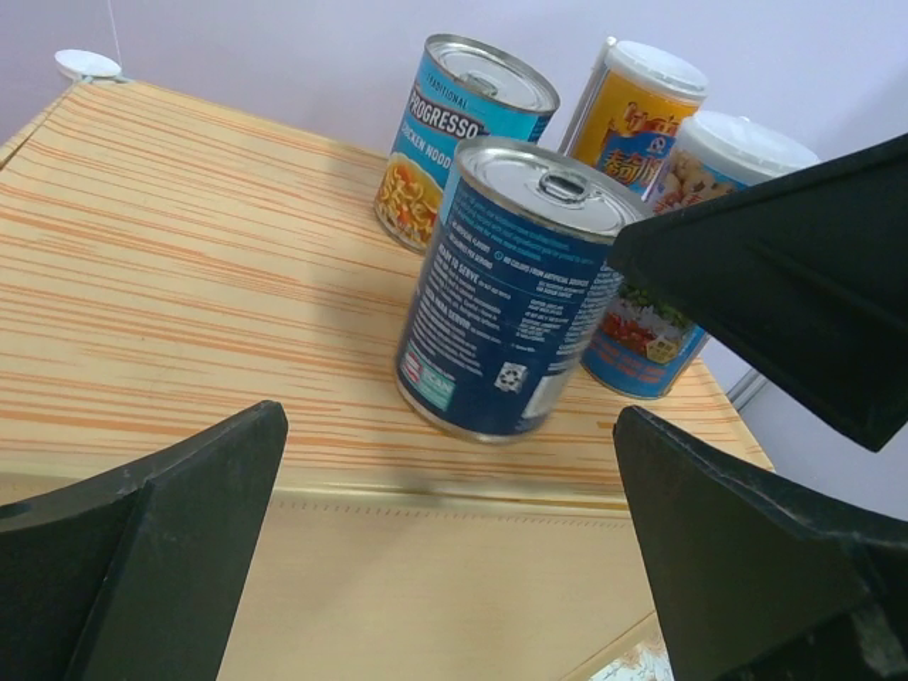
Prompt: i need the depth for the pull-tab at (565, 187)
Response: around 9.0 inches

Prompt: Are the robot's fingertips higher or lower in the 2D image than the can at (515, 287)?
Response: lower

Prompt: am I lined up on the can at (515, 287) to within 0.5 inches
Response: no

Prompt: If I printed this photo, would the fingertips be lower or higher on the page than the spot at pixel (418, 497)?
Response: higher

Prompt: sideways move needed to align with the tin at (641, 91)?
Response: right by 4.3 inches

